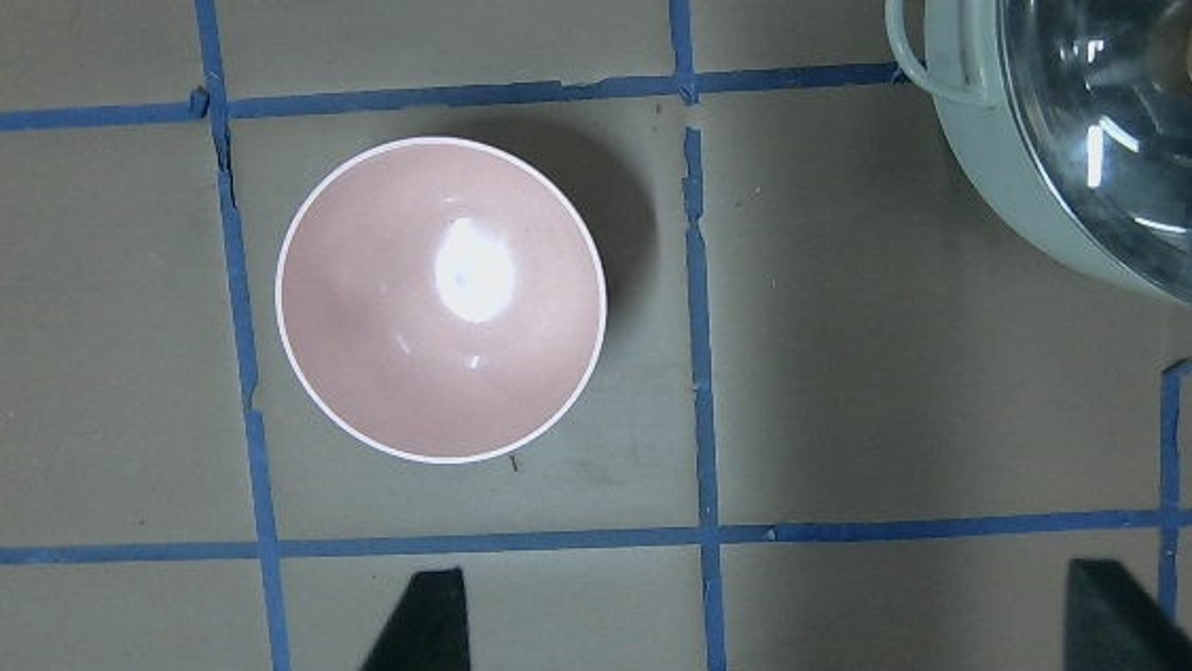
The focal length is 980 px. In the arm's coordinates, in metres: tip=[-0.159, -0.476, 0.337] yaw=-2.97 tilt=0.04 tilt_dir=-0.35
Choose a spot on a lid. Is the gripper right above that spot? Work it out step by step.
Lid: pixel (1178, 119)
Where the gripper would land: (734, 288)
Error right in the picture ≈ 0.197 m
Error up in the picture ≈ 0.079 m
Picture right, in the arm's axes = (cos(yaw), sin(yaw)) = (cos(-2.97), sin(-2.97)) = (-0.985, -0.171)
Picture up, in the arm's axes = (-sin(yaw), cos(yaw)) = (0.171, -0.985)
Move = error right * picture right + error up * picture up = 0.197 * (-0.985, -0.171) + 0.079 * (0.171, -0.985) = (-0.181, -0.112) m
New position = tip + move = (-0.159, -0.476) + (-0.181, -0.112) = (-0.340, -0.588) m
Distance to move = sqrt((-0.181)^2 + (-0.112)^2) = 0.213 m
Lined up (within 0.02 m)? 0.213 >= 0.02, so no
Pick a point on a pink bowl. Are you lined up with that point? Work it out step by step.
Pink bowl: pixel (439, 291)
Where the gripper would land: (734, 288)
Error right in the picture ≈ -0.151 m
Error up in the picture ≈ 0.002 m
Picture right, in the arm's axes = (cos(yaw), sin(yaw)) = (cos(-2.97), sin(-2.97)) = (-0.985, -0.171)
Picture up, in the arm's axes = (-sin(yaw), cos(yaw)) = (0.171, -0.985)
Move = error right * picture right + error up * picture up = -0.151 * (-0.985, -0.171) + 0.002 * (0.171, -0.985) = (0.149, 0.024) m
New position = tip + move = (-0.159, -0.476) + (0.149, 0.024) = (-0.010, -0.452) m
Distance to move = sqrt(0.149^2 + 0.024^2) = 0.151 m
Lined up (within 0.02 m)? 0.151 >= 0.02, so no
